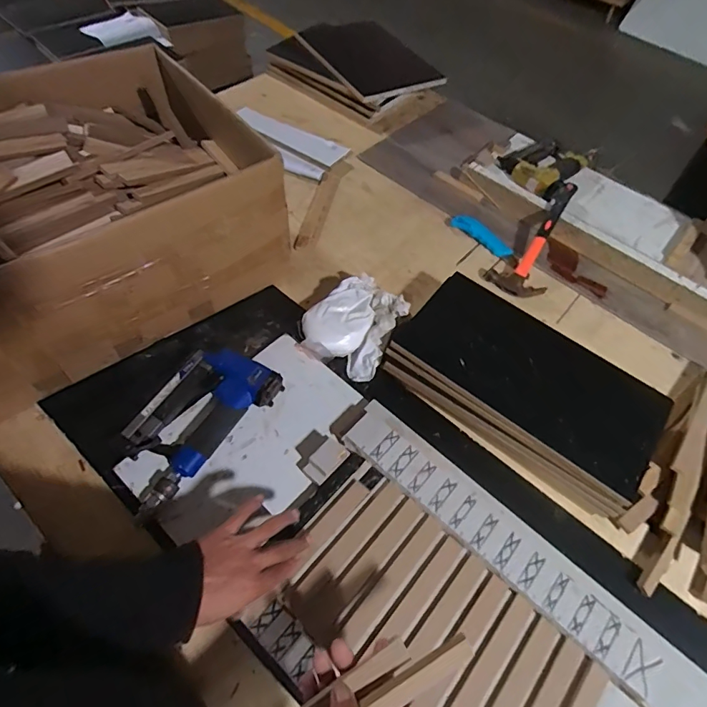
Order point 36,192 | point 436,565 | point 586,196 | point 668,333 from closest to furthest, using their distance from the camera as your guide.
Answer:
1. point 436,565
2. point 36,192
3. point 668,333
4. point 586,196

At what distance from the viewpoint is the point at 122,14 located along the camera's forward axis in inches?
59.54

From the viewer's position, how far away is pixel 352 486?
557mm

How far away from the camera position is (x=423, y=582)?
50.6 centimetres

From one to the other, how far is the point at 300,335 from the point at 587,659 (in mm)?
522

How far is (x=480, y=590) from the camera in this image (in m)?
0.51

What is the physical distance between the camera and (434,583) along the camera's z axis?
1.659 ft

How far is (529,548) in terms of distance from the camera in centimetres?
51.6

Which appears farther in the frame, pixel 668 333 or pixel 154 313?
pixel 668 333

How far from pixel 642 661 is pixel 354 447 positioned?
14.82 inches

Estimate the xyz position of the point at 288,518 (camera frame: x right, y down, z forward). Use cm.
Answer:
(-7.1, 17.9, 48.5)

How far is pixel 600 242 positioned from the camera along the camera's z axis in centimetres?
82.5

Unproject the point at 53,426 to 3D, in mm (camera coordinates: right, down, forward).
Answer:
(-398, 96, 593)

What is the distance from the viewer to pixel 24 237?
557 mm

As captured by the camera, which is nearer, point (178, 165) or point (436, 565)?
point (436, 565)

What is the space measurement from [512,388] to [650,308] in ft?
1.22

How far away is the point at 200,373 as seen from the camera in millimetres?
614

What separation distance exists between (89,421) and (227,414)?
0.624ft

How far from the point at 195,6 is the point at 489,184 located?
1681mm

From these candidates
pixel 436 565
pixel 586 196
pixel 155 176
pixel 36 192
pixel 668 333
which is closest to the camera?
pixel 436 565

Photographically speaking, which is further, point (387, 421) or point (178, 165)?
point (178, 165)

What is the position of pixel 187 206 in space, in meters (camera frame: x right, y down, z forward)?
(-0.198, -0.175, 0.533)

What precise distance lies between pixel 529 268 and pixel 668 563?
0.49m
